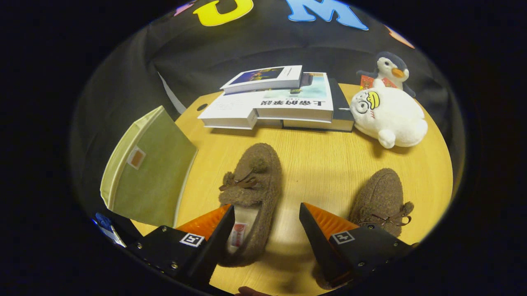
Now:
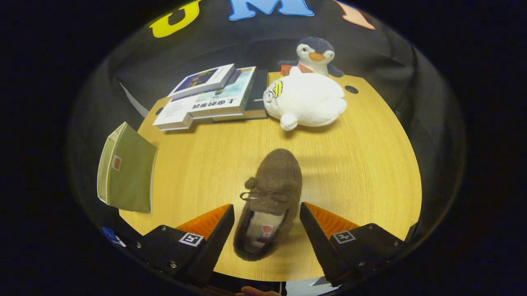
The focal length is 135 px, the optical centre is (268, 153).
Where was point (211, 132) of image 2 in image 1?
[280, 139]
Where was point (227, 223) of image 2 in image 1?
on the gripper
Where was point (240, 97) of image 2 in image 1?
[329, 101]
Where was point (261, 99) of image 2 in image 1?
[347, 109]
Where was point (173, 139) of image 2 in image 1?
[222, 140]
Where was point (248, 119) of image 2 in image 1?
[329, 130]
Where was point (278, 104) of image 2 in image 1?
[375, 117]
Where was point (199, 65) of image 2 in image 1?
[256, 63]
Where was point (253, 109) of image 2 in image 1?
[340, 118]
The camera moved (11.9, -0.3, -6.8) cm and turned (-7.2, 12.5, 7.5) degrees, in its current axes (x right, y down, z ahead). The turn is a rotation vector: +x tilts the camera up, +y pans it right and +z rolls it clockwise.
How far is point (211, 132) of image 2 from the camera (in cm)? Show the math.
In image 1: (280, 139)
Lens distortion: too large to triangulate
Estimated depth ~ 35.8 cm
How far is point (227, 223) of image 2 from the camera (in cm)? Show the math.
In image 1: it moves with the camera, so can't triangulate
Estimated depth ~ 11.5 cm
